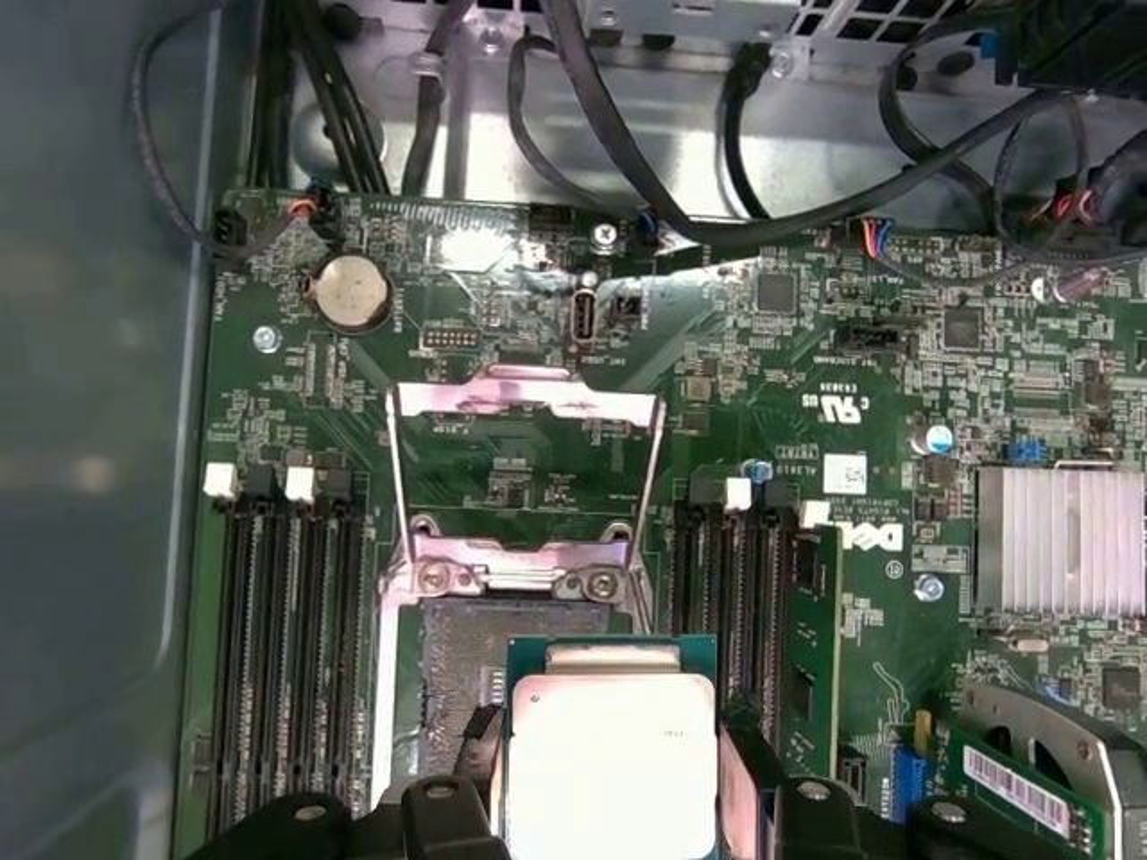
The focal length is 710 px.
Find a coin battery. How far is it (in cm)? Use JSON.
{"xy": [353, 289], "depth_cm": 19.7}
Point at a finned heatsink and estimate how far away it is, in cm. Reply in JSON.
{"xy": [1061, 538], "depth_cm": 20.2}
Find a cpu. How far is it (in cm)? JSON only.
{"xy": [612, 753], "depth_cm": 14.5}
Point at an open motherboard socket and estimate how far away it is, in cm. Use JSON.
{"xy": [459, 658], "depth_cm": 19.7}
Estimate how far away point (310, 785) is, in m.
0.19
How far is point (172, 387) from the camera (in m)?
0.19
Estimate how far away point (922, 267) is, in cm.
21.5
